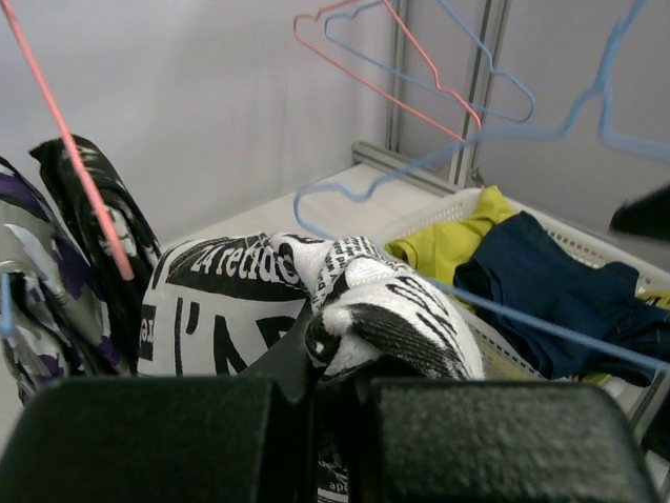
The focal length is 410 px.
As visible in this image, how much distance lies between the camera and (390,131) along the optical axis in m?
1.066

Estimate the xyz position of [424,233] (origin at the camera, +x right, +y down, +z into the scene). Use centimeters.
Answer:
(13.2, -2.7, 60.8)

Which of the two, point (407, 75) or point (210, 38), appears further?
point (407, 75)

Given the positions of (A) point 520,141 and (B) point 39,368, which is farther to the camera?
(A) point 520,141

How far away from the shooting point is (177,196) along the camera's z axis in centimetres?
75.8

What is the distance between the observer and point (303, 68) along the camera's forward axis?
820 millimetres

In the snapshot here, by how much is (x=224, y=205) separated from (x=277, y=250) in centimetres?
72.1

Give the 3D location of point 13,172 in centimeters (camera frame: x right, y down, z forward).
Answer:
(-32.2, -7.9, 41.0)

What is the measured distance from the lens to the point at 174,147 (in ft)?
2.342

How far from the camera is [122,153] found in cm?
66.0

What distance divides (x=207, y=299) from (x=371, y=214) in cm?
67.6

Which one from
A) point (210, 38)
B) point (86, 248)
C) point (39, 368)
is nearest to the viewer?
point (39, 368)

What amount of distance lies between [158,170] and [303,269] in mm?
672

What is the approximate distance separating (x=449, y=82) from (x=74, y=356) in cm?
85.9

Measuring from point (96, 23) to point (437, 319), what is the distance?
67.8 cm

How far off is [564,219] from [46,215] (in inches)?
32.86

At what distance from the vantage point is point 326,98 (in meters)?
0.893

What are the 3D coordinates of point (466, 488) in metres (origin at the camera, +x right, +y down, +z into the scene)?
(0.009, 0.017, 0.029)

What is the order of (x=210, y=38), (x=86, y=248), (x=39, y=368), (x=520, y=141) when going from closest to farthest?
(x=39, y=368)
(x=86, y=248)
(x=210, y=38)
(x=520, y=141)

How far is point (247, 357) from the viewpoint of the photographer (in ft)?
0.540

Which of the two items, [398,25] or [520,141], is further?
[398,25]

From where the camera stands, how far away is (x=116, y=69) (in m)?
0.605

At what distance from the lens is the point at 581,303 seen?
46.2 centimetres
